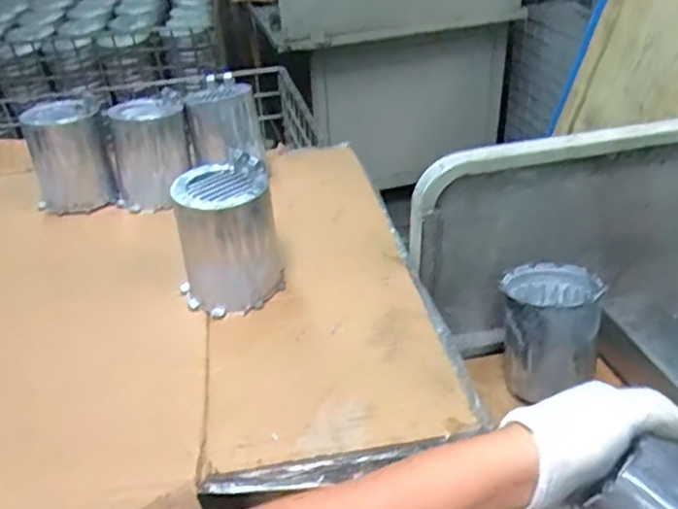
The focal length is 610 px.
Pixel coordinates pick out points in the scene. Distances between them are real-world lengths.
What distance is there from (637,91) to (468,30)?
591mm

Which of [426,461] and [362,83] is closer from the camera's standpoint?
[426,461]

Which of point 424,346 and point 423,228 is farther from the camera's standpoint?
point 423,228

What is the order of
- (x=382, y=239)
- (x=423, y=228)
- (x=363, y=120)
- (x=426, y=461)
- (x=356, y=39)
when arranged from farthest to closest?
(x=363, y=120) → (x=356, y=39) → (x=382, y=239) → (x=423, y=228) → (x=426, y=461)

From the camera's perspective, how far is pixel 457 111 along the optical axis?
2.159m

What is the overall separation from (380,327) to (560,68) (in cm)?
187.8

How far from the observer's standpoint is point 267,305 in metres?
0.580

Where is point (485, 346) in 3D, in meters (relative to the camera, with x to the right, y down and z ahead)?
(0.171, 0.107, 0.711)

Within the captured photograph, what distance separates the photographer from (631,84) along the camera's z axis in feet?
5.253

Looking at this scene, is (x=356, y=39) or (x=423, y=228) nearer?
(x=423, y=228)

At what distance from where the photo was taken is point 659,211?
67.6 centimetres

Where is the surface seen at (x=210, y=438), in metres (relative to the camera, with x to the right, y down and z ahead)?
(-0.096, 0.137, 0.455)

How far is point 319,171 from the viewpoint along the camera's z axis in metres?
0.783

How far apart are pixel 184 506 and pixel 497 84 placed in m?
2.008

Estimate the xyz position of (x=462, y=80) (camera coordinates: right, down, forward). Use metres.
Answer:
(0.423, -0.595, 2.079)

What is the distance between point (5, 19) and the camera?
1691 millimetres

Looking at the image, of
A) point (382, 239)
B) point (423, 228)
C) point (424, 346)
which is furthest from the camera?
point (382, 239)

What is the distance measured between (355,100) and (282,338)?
1526mm

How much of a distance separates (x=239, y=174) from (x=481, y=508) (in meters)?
0.345

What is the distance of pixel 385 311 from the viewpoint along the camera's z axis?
55.9 cm

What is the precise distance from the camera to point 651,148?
2.008 ft

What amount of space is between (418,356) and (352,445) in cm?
10.3

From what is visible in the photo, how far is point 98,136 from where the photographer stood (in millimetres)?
698
